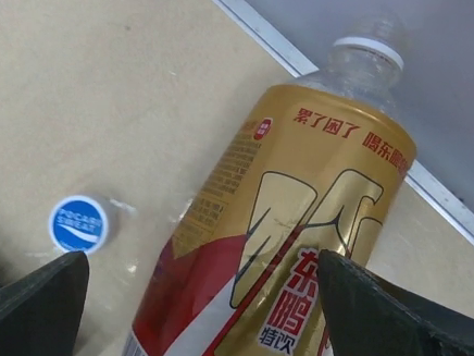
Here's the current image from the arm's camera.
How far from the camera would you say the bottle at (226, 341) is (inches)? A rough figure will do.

Around 5 inches

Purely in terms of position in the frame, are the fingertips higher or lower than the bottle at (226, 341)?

Higher

